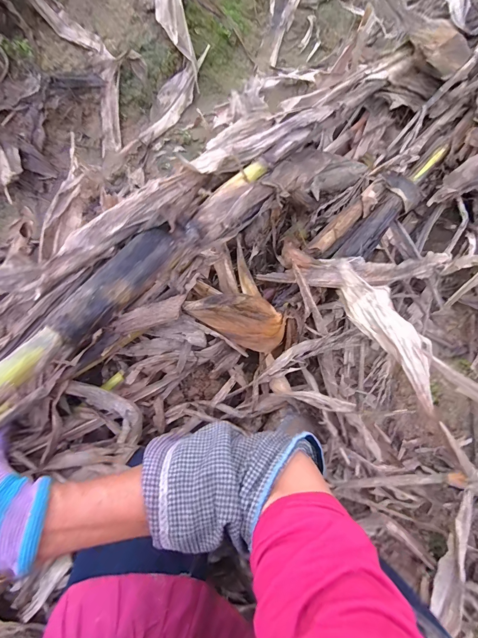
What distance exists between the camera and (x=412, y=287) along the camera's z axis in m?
0.65

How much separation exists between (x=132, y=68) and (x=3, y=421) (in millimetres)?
904

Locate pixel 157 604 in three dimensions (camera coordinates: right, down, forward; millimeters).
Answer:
(-87, 303, 348)

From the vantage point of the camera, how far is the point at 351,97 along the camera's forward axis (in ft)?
1.79

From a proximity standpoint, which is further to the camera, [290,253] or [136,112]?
[136,112]

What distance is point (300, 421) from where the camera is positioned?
0.57m

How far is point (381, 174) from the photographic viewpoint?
0.64 metres

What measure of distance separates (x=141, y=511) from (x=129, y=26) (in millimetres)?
1115

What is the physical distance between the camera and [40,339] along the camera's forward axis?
0.29m

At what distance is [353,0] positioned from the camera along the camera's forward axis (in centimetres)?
102.3

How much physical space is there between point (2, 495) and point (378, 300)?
0.33 metres

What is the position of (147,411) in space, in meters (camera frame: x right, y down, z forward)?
(-0.157, 0.158, 0.561)

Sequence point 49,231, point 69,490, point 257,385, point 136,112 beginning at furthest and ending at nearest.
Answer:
point 136,112
point 257,385
point 49,231
point 69,490

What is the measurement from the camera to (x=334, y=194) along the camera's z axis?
2.037 feet

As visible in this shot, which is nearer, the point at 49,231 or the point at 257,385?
the point at 49,231

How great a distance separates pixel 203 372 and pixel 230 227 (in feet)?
0.90

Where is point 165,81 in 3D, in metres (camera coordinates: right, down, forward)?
(-0.203, -0.655, 0.900)

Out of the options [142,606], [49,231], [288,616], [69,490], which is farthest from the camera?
[49,231]

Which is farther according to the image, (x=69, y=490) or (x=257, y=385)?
(x=257, y=385)

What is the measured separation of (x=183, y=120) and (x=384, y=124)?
55.6cm

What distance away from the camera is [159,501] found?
254mm

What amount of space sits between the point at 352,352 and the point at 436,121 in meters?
0.52

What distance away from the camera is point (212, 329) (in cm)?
55.1
